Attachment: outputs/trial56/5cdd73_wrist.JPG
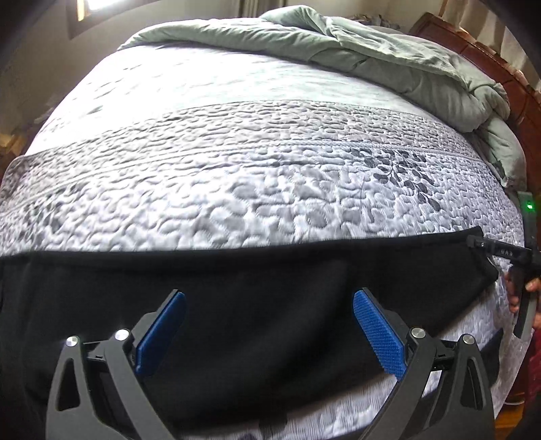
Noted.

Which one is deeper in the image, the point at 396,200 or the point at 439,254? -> The point at 396,200.
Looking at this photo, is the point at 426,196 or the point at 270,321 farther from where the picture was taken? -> The point at 426,196.
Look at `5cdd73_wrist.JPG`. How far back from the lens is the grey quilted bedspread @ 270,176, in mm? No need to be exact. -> 247 millimetres.
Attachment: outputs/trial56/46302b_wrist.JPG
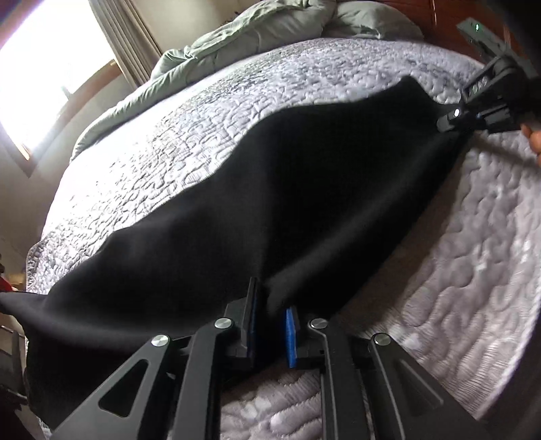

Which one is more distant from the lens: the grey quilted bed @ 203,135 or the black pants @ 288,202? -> The grey quilted bed.
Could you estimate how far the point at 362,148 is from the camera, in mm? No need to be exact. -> 131 millimetres.
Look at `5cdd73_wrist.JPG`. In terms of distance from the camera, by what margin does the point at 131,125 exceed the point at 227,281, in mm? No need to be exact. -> 129 millimetres.
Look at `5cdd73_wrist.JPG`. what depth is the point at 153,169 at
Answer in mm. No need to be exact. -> 241 millimetres.
